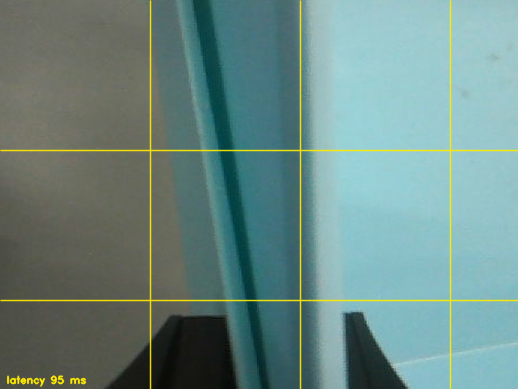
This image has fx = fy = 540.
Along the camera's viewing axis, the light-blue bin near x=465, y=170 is 20.7 centimeters out.
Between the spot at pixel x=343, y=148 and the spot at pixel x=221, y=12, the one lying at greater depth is the spot at pixel x=343, y=148.
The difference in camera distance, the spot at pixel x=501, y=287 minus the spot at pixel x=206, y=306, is 7.8 centimeters.
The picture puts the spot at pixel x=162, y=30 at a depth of 15.4 centimeters.
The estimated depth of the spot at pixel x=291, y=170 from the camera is 7.5 centimeters.
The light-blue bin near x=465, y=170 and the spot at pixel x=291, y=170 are 15.1 centimeters apart.
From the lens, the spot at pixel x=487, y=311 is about 22.5 centimeters away.
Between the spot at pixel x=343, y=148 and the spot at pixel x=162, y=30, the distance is 8.1 centimeters.
